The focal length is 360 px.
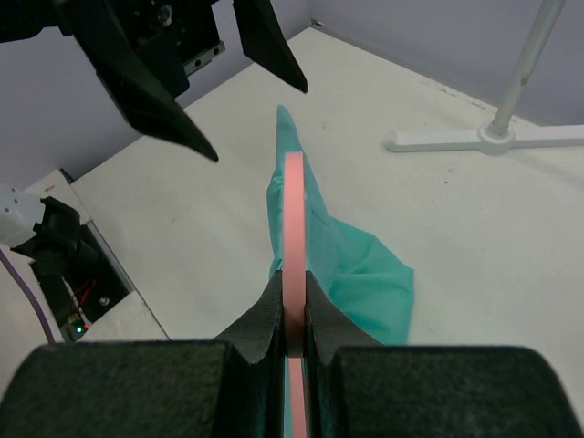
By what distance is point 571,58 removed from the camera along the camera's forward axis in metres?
0.575

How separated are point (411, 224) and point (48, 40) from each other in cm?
70.7

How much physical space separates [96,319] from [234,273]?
227 millimetres

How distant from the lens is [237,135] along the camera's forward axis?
0.752 metres

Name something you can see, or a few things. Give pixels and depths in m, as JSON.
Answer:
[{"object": "pink bar", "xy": [293, 210], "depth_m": 0.111}]

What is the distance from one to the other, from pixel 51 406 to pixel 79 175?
92.1cm

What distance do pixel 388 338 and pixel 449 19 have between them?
0.613 meters

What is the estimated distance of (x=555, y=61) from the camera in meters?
0.595

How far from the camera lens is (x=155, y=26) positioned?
0.795ft

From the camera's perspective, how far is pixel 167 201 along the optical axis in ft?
2.238

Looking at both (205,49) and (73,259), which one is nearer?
(205,49)

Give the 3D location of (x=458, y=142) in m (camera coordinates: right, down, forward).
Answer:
(0.277, -0.142, 0.621)

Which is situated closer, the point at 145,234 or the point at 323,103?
the point at 145,234

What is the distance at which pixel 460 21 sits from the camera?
2.203 feet

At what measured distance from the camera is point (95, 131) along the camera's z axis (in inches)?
30.59

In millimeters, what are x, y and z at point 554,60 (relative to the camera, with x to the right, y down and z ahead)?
(429, -276, 596)

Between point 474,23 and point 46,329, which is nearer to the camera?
point 46,329

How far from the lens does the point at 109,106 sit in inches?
30.11
